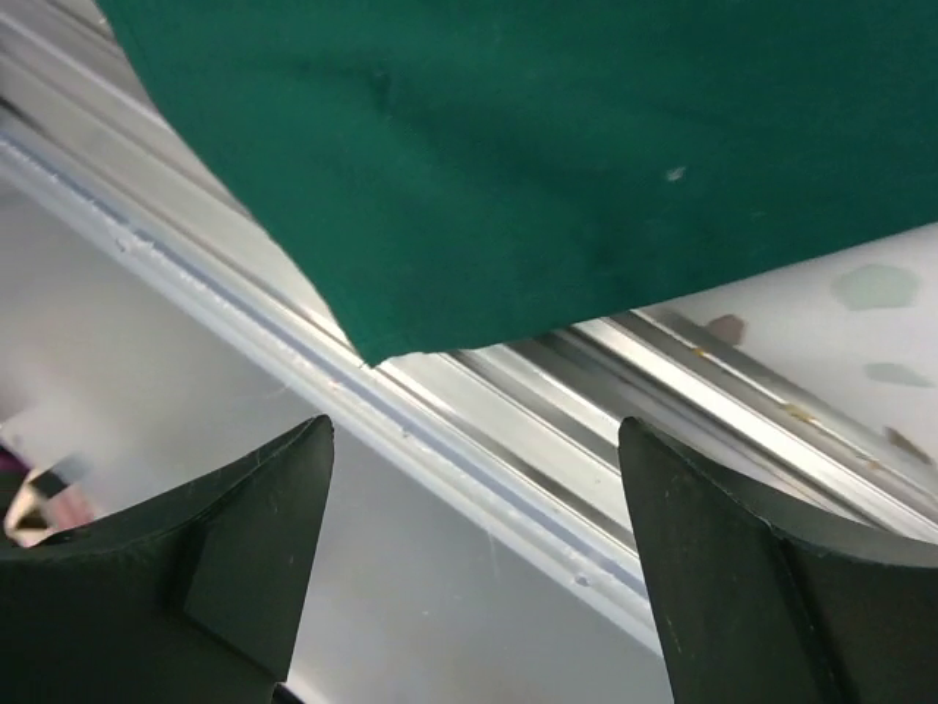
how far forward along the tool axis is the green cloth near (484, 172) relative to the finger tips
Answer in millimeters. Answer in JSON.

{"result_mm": 44}

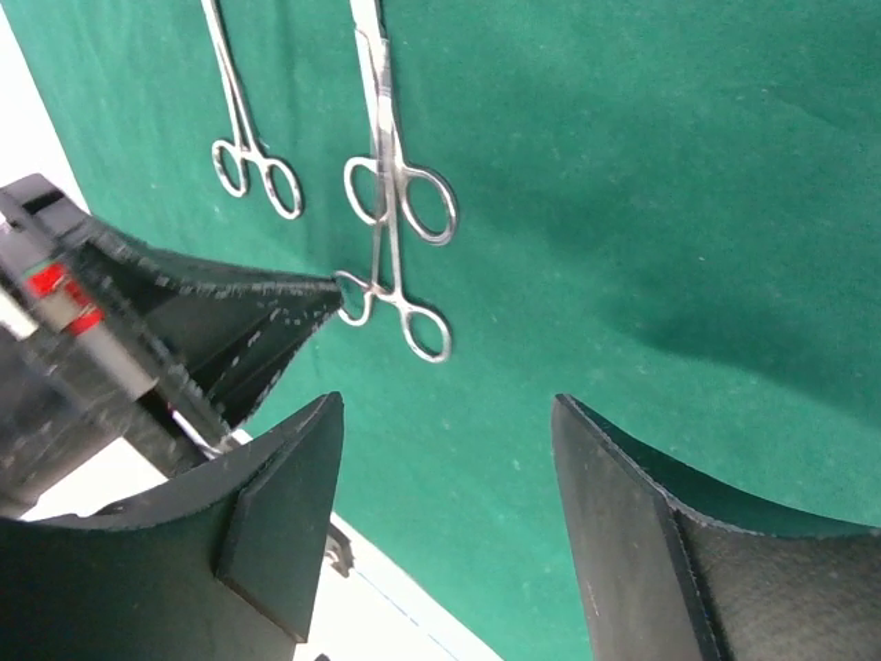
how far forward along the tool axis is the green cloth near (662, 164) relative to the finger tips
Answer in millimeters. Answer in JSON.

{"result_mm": 36}

